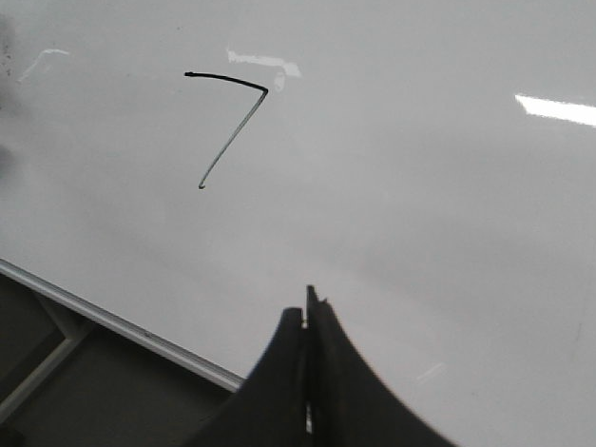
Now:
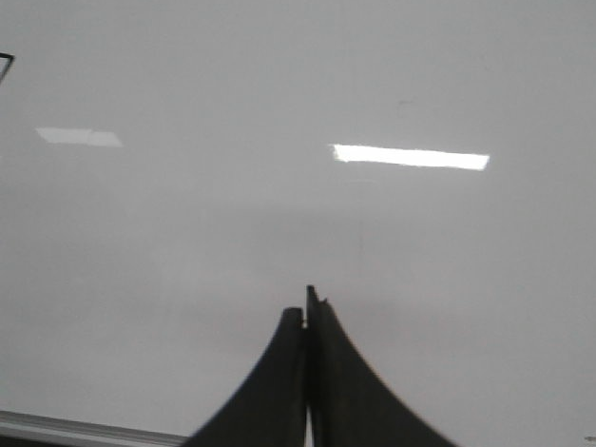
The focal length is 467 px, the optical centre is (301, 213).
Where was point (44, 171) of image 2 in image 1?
[282, 192]
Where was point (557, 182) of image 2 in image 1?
out of view
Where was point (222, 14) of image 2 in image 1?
[473, 74]
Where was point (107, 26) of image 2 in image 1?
[356, 72]
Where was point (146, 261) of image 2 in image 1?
[356, 287]
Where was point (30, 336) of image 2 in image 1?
[254, 319]
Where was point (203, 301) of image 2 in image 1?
[401, 335]
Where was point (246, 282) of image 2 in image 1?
[445, 331]
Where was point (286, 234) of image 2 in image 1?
[495, 299]
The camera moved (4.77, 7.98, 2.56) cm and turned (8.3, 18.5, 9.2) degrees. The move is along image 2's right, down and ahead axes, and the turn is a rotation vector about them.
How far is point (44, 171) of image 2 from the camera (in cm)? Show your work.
Same point in image 1: (282, 192)
Lens distortion: small
With the camera's turn undone = (282, 192) rotated by (-8.3, -18.5, -9.2) degrees = (126, 277)
Parallax in y = 277 - 171 = 106 px
Pixels from centre = 277 - 213 = 64 px
Depth = (focal length · move down - pixels from centre · move ahead) / parallax = (467 · 7.98 - 64 · 2.56) / 106 = (3726.66 - 163.84) / 106 = 3562.82 / 106 = 33.6 cm
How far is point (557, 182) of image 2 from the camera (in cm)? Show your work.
Same point in image 1: out of view, so can't triangulate
Depth by eye ≈ 29.3 cm
